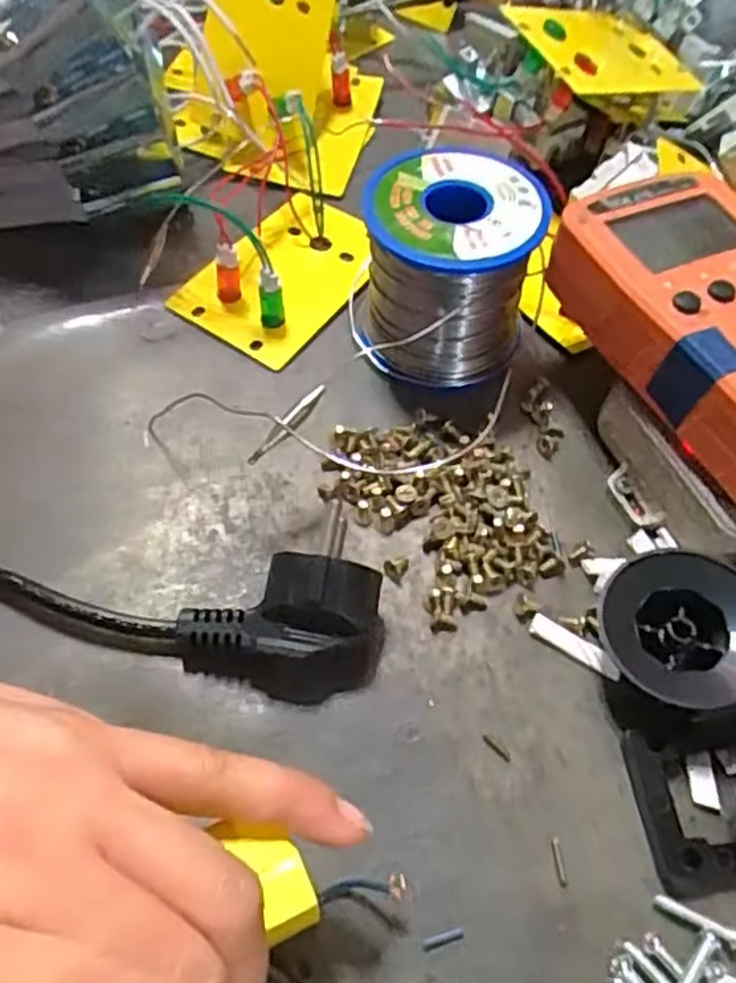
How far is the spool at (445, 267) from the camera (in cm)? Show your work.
Edge pixels: (455, 146), (455, 388)
Actual size ≈ 9.3 cm
Apparent size = 388 - 146 = 242 px
Focal length ≈ 760 px
Distance from the camera = focal length * actual size / apparent size = 760 * 9.3 / 242 = 29.2 cm
